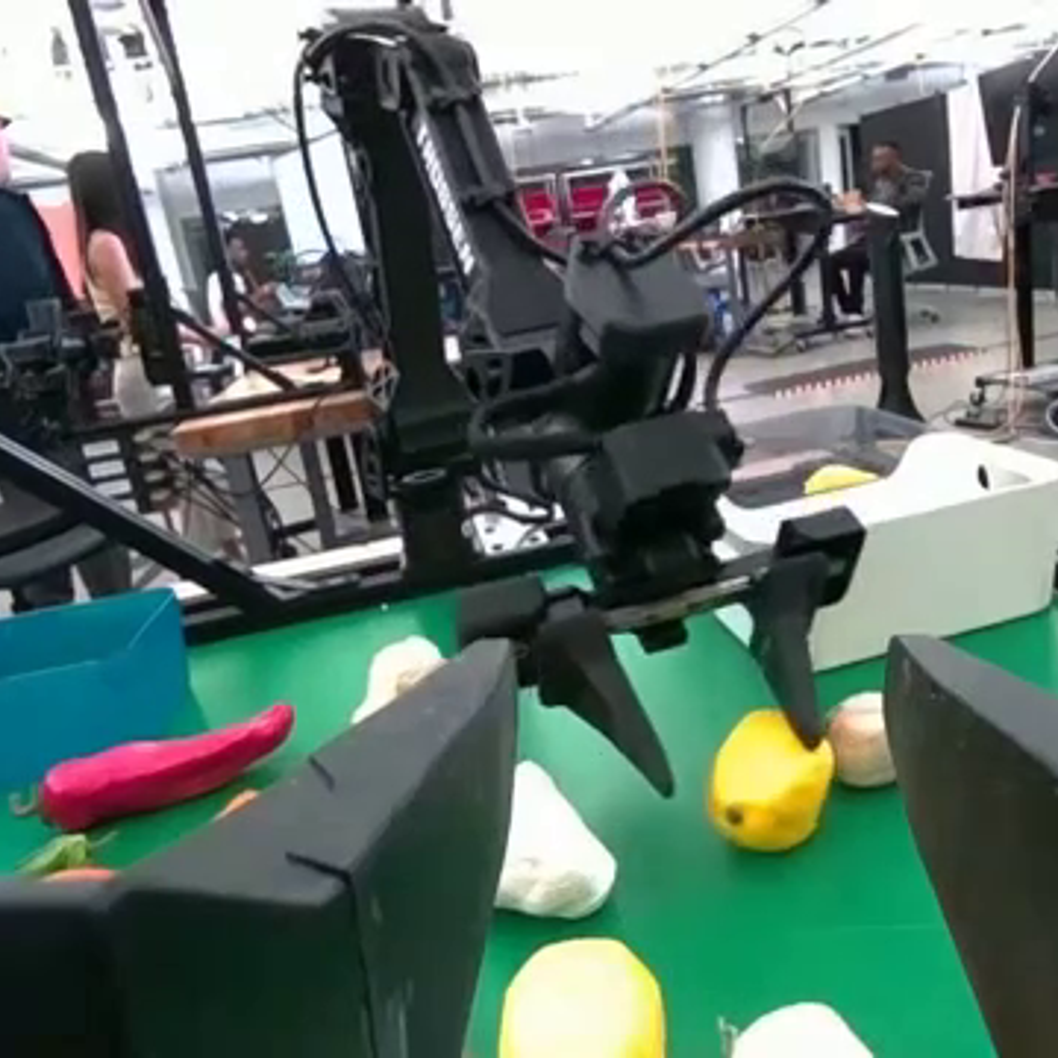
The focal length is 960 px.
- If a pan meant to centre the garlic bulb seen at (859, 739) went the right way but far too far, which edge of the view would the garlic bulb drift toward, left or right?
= left
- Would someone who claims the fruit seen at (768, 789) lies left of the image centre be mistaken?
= yes
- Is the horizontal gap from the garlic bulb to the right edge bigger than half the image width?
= no
